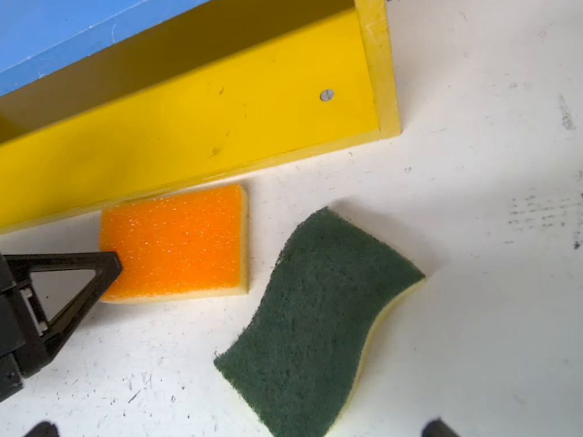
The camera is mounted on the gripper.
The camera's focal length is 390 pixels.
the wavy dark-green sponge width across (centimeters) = 6.2
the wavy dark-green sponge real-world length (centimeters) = 11.1
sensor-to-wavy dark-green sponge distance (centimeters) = 21.0
